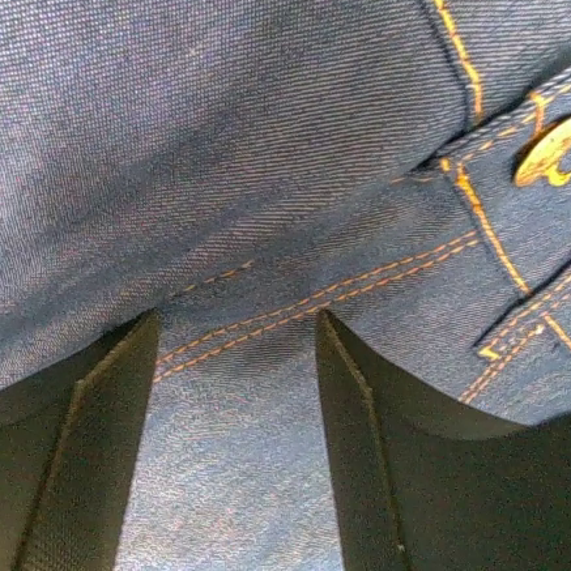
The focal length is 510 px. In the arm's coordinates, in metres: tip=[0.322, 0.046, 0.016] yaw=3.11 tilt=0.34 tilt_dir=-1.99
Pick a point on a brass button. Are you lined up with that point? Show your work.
Brass button: at (550, 152)
Where the gripper would land: (234, 322)
Error right in the picture ≈ 0.084 m
Error up in the picture ≈ 0.049 m
Picture right, in the arm's axes = (cos(yaw), sin(yaw)) = (cos(3.11), sin(3.11)) = (-1.000, 0.032)
Picture up, in the arm's axes = (-sin(yaw), cos(yaw)) = (-0.032, -1.000)
Move = error right × picture right + error up × picture up = 0.084 × (-1.000, 0.032) + 0.049 × (-0.032, -1.000) = (-0.086, -0.046) m
New position = tip + move = (0.322, 0.046) + (-0.086, -0.046) = (0.236, 0.000) m
Length of the move = √((-0.086)² + (-0.046)²) = 0.098 m
Lined up (within 0.02 m)? 0.098 ≥ 0.02, so no
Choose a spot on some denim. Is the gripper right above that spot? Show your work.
Denim: at (166, 115)
Where the gripper would land: (234, 322)
Error right in the picture ≈ -0.015 m
Error up in the picture ≈ 0.061 m
Picture right, in the arm's axes = (cos(yaw), sin(yaw)) = (cos(3.11), sin(3.11)) = (-1.000, 0.032)
Picture up, in the arm's axes = (-sin(yaw), cos(yaw)) = (-0.032, -1.000)
Move = error right × picture right + error up × picture up = -0.015 × (-1.000, 0.032) + 0.061 × (-0.032, -1.000) = (0.013, -0.061) m
New position = tip + move = (0.322, 0.046) + (0.013, -0.061) = (0.335, -0.015) m
Length of the move = √(0.013² + (-0.061)²) = 0.062 m
Lined up (within 0.02 m)? 0.062 ≥ 0.02, so no
